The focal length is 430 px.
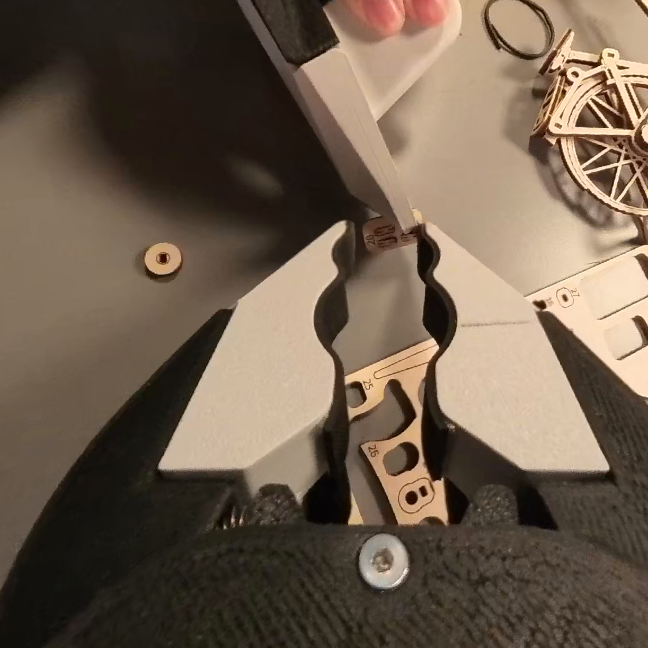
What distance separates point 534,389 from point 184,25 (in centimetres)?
18.7

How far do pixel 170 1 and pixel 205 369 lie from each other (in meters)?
0.165

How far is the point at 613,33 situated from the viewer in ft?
0.612

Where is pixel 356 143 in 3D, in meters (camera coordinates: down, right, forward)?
(-0.055, 0.010, 0.121)

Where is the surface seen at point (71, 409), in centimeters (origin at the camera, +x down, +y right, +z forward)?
(2.4, -7.5, 14.9)

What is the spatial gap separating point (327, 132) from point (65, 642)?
117 mm

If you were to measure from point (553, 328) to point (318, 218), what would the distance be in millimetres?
101

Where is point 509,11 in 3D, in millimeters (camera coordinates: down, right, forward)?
(-156, 92, 182)

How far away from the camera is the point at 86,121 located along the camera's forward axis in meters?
0.159

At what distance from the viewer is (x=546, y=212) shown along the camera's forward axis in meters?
0.171

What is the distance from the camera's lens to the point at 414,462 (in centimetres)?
15.4

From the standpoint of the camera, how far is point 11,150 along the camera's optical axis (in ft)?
0.511

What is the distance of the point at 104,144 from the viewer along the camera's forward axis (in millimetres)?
159

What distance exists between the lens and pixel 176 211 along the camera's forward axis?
0.518 feet

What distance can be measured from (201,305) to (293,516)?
105 mm

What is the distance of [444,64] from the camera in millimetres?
175

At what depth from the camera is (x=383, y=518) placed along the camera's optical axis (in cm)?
15.2
